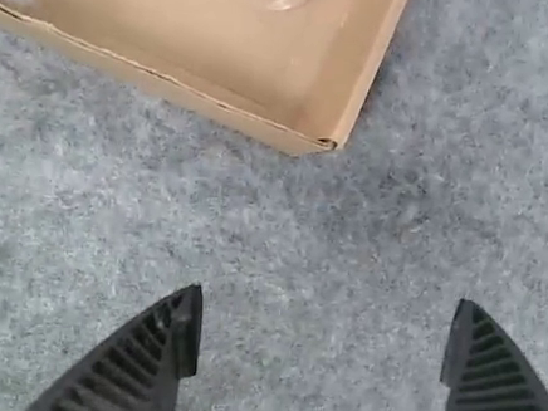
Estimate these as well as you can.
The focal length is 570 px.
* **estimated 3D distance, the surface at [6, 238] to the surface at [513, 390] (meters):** 0.176
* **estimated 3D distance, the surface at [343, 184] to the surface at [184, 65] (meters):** 0.078
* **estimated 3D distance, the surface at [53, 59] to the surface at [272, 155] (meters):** 0.088
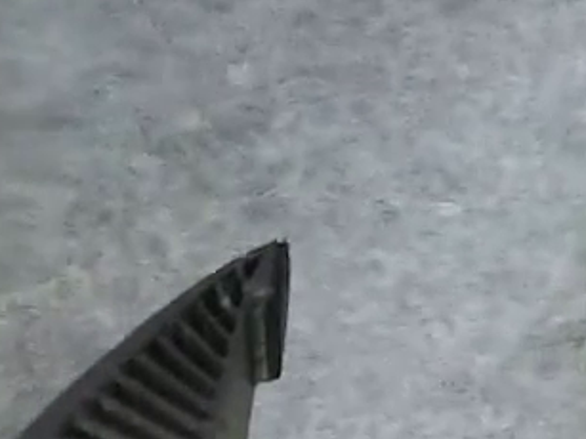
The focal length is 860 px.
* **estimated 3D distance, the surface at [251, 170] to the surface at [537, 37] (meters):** 0.105
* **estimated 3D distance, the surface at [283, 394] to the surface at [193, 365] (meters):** 0.172
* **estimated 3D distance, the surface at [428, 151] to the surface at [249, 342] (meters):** 0.165
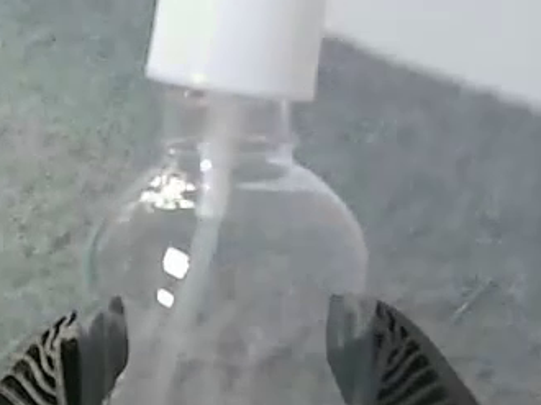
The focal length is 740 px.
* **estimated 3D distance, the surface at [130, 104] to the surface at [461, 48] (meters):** 0.224
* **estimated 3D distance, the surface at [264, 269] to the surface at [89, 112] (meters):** 0.387
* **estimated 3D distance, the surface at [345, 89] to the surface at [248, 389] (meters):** 0.400
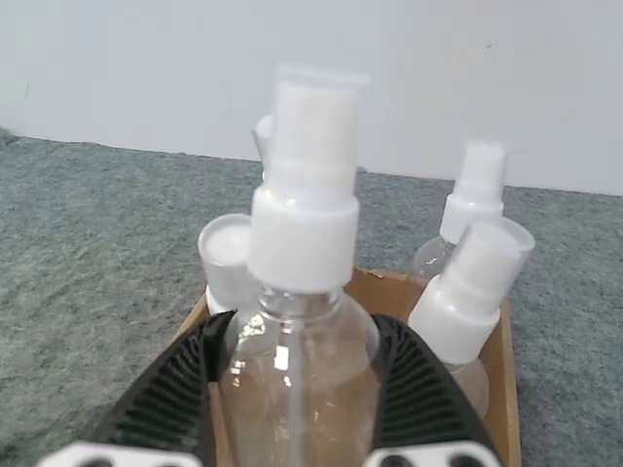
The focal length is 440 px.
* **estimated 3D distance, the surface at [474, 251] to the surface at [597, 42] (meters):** 0.379
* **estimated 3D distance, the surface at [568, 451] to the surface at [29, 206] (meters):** 0.453
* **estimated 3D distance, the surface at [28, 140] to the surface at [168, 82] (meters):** 0.200
